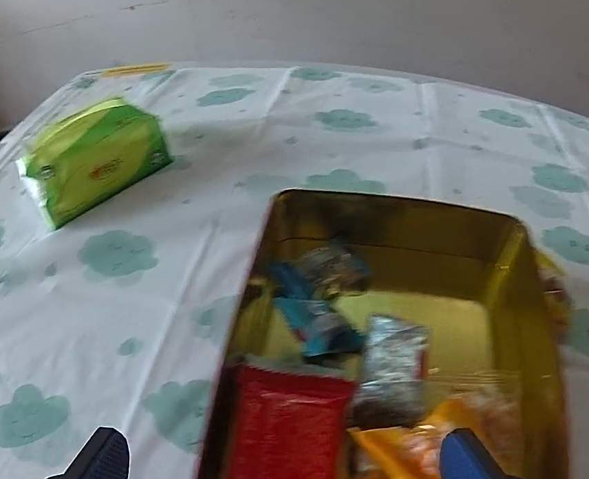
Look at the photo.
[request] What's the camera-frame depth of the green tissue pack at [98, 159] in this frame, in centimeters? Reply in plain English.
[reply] From the viewpoint of this photo, the green tissue pack at [98, 159] is 35.2 cm away.
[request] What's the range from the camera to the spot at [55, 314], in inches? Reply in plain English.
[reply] Along the camera's viewing axis, the spot at [55, 314] is 11.2 in out.
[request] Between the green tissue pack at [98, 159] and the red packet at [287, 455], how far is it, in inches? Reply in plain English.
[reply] Measured point to point, the red packet at [287, 455] and the green tissue pack at [98, 159] are 11.9 in apart.
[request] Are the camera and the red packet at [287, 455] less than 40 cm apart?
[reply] yes
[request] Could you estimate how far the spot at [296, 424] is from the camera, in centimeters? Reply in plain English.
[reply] The distance between the lens and the spot at [296, 424] is 19.1 cm.
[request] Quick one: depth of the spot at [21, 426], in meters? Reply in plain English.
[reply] The estimated depth of the spot at [21, 426] from the camera is 0.221 m.
